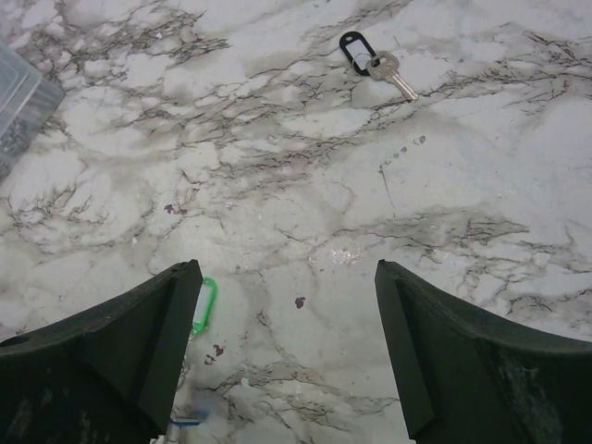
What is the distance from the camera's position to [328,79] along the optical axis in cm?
31.6

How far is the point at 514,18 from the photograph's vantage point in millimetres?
280

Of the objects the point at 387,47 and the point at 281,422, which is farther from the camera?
the point at 387,47

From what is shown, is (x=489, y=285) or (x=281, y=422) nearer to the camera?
(x=489, y=285)

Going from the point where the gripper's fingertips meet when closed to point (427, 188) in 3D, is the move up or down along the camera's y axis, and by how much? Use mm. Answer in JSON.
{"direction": "up", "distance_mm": 47}

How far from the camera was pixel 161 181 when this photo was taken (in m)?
0.344

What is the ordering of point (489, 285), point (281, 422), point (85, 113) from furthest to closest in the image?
1. point (85, 113)
2. point (281, 422)
3. point (489, 285)

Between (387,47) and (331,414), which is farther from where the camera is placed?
(387,47)

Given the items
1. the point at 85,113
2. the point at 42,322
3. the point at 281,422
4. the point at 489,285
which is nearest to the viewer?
the point at 489,285

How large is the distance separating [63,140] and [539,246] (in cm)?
46.2

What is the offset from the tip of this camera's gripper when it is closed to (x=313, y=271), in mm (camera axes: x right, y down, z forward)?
(17, 17, 136)

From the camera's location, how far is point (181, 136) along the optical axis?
13.72 inches

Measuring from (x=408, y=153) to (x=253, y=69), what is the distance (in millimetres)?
167

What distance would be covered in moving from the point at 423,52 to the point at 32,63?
45.3 cm

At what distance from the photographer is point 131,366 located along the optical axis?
0.094 metres

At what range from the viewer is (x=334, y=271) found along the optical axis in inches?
11.03

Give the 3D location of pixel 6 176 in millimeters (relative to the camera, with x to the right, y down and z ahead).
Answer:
(-334, -55, 409)

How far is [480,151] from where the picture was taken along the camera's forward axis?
0.876 feet

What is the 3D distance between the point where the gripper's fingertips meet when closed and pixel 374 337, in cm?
14.2

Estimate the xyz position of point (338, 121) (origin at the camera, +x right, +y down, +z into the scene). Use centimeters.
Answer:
(3.3, -8.7, 30.5)

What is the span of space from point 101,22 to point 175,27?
10.8cm

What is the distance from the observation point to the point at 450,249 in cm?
25.9

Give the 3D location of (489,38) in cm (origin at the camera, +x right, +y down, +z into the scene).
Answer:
(15.1, -14.7, 28.3)

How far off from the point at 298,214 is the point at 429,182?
105mm

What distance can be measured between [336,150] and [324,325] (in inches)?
5.52

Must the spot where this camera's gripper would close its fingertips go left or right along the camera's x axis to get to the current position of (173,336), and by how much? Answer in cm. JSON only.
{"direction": "left", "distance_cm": 3.7}

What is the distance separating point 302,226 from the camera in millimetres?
295
